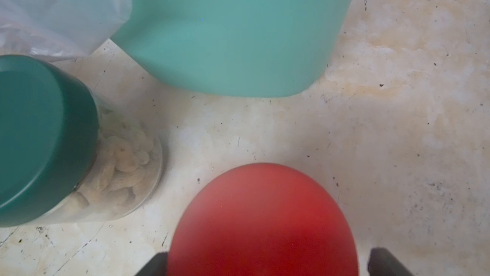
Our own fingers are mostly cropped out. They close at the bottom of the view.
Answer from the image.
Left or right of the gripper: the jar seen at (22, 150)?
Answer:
left
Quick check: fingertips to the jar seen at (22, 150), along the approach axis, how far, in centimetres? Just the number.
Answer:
4.1
